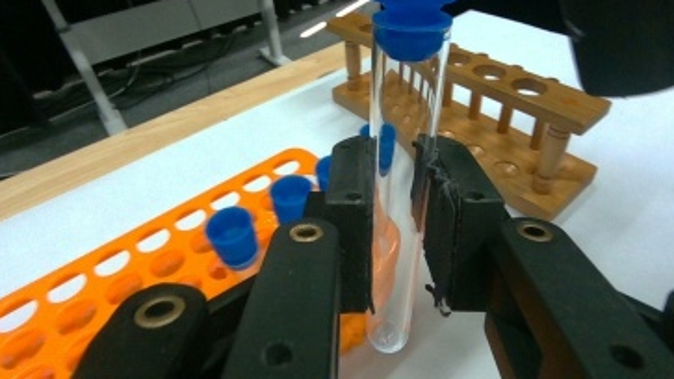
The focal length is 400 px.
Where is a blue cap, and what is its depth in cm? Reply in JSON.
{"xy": [231, 235], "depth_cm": 13.9}
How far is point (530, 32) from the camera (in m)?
0.515
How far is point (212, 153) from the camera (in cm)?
36.6
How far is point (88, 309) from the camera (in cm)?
19.5
